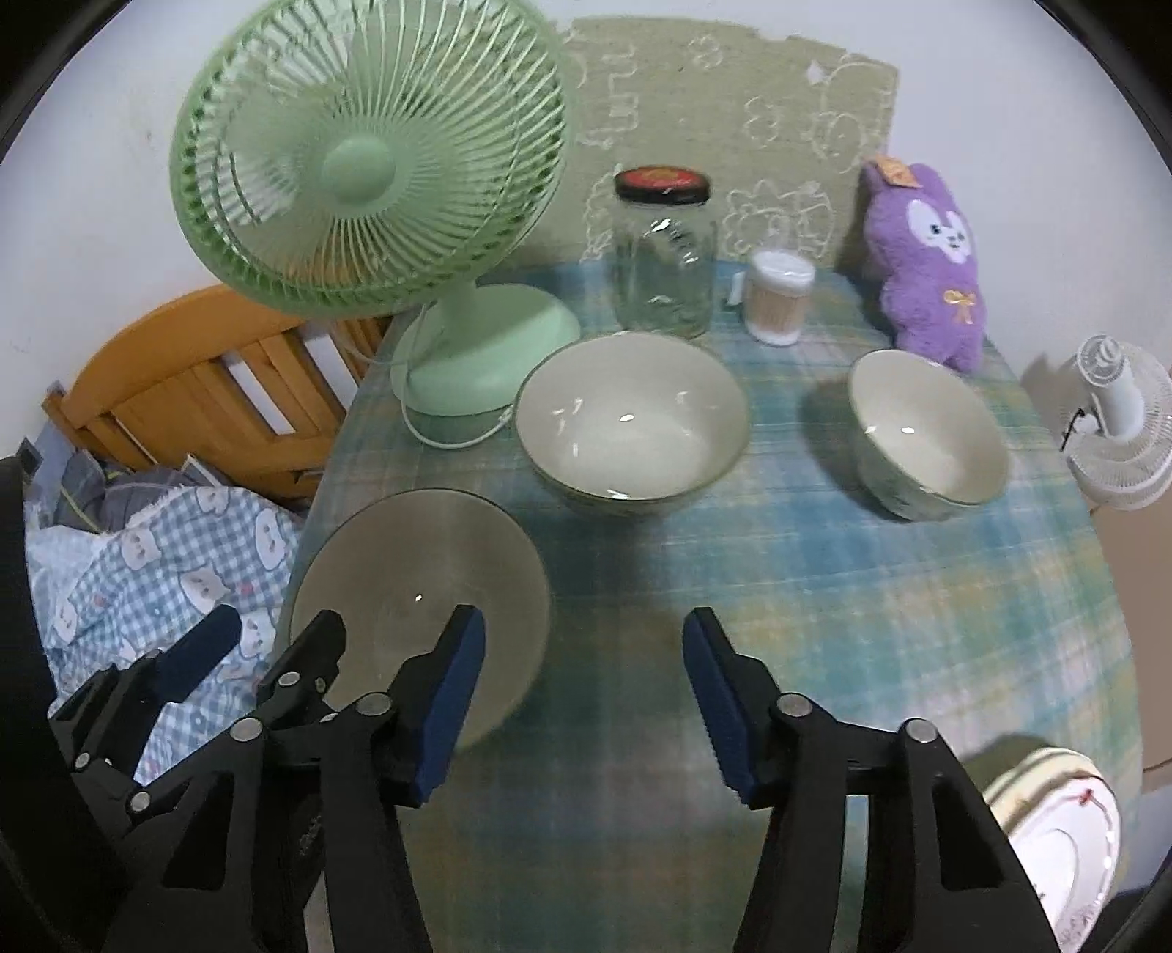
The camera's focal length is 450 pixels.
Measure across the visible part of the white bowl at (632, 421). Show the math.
Actual size ≈ 12.3 cm
Edges: (522, 445), (745, 397)
Apparent size = √((745 − 522)² + (445 − 397)²) = 228 px
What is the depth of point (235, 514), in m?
0.596
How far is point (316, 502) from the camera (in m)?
0.308
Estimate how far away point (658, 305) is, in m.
0.327
